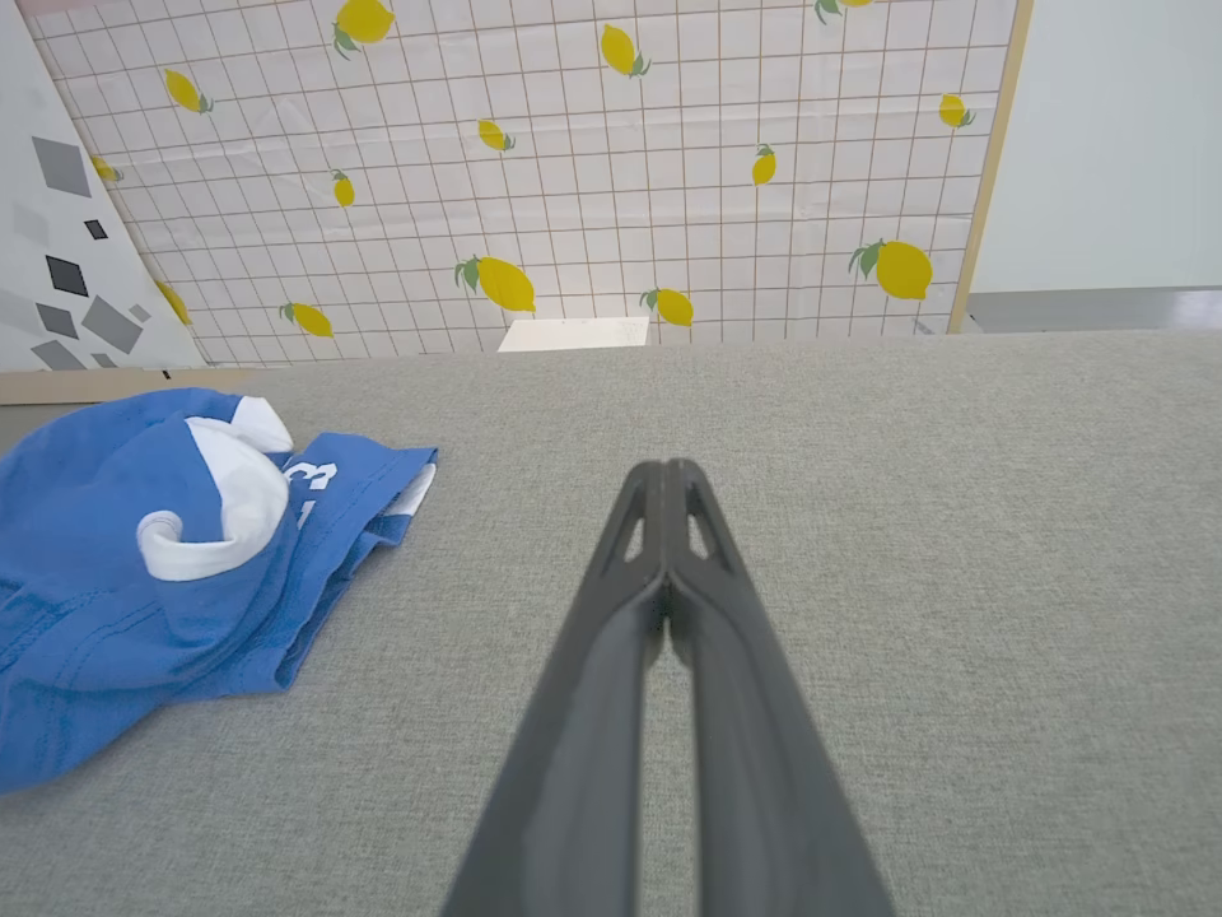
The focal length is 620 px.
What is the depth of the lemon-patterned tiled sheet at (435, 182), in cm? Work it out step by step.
Real span ~ 124.7 cm
Opposite edges: (106, 182), (979, 182)
Apparent span = 979 - 106 = 873 px
Depth = focal length * real span / apparent span = 620 * 124.7 / 873 = 88.6 cm
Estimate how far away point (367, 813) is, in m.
0.205
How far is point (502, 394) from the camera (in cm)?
40.9
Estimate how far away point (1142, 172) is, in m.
0.930
